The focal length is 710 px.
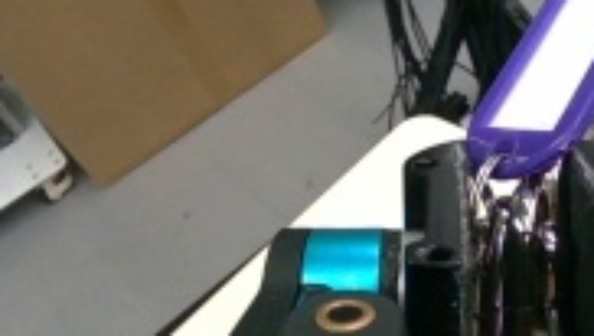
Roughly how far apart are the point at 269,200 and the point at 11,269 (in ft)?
2.081

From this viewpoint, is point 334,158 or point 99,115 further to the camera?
point 99,115

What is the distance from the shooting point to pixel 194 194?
173.7 centimetres

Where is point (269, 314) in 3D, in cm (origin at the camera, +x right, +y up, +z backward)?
(-0.3, -1.7, -8.2)

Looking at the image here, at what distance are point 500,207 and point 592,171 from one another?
14mm

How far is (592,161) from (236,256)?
1459mm

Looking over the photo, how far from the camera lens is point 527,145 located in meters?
0.105

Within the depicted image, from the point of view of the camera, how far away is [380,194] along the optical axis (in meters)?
0.563

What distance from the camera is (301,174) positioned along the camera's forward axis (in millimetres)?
1641

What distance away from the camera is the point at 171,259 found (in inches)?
62.98

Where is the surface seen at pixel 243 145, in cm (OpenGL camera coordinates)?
(-12.3, 5.5, -179.9)

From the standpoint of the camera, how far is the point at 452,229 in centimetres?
8.3

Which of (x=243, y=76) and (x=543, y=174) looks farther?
(x=243, y=76)

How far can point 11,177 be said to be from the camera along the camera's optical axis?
1.904 metres

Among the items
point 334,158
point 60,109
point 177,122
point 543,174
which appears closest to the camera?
point 543,174

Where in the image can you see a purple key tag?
(572, 53)

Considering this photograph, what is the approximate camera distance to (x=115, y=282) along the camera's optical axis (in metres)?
1.619

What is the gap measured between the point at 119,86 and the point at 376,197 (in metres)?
1.351
